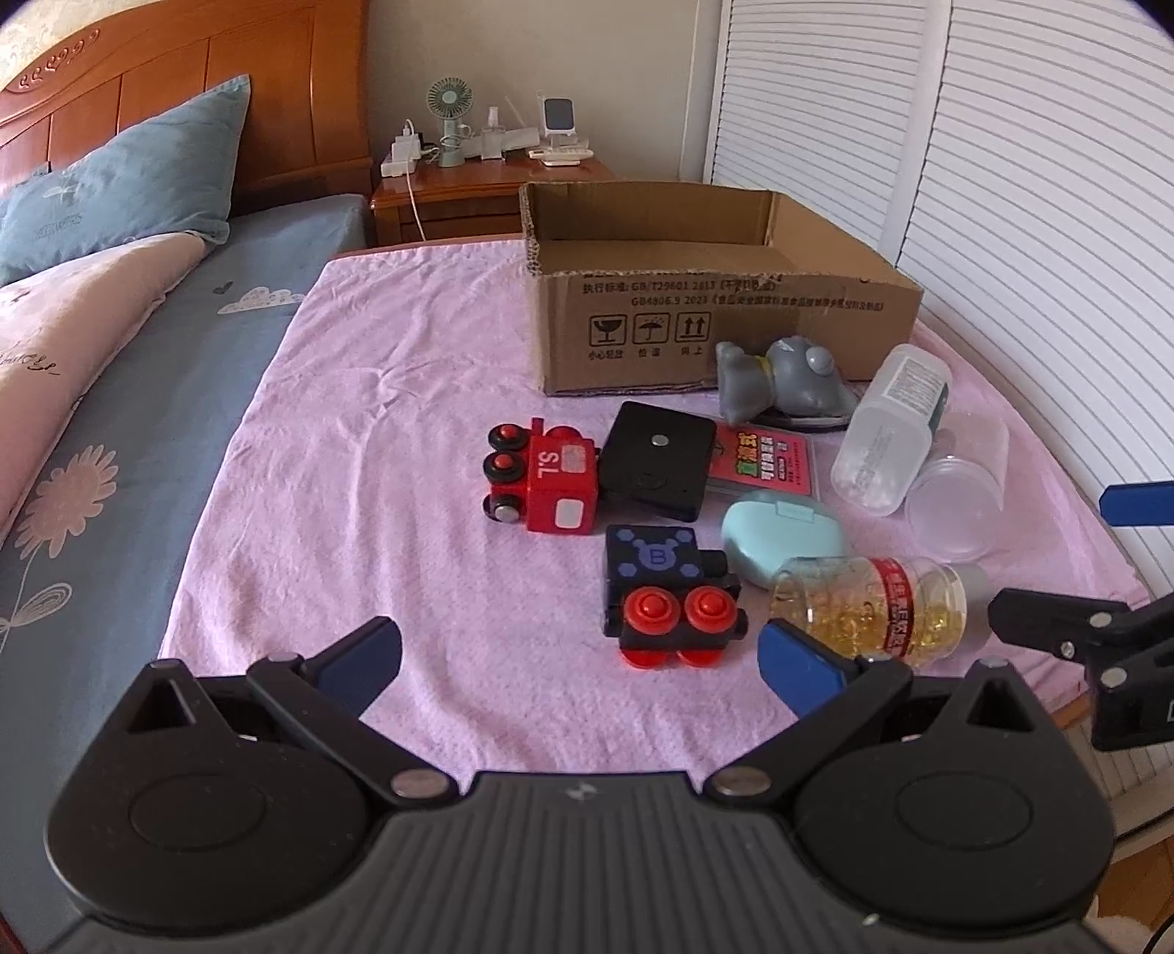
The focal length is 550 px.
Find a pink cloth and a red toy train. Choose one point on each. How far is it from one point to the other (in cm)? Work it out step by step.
Pink cloth: pixel (344, 508), depth ≈ 25.1 cm
Red toy train: pixel (540, 475), depth ≈ 22.9 cm
Gap in the image plane ≈ 10.0 cm
Depth gap = 25.1 - 22.9 = 2.2 cm
Straight-line distance = √(gap in the image plane² + depth gap²) = √(10.0² + 2.2²) = 10.2 cm
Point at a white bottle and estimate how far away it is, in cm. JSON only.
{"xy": [894, 422], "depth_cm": 22.0}
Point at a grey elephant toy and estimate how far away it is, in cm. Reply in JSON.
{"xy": [797, 379], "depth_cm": 26.1}
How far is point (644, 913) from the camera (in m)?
0.040
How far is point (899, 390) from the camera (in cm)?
22.7
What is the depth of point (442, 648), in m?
0.201
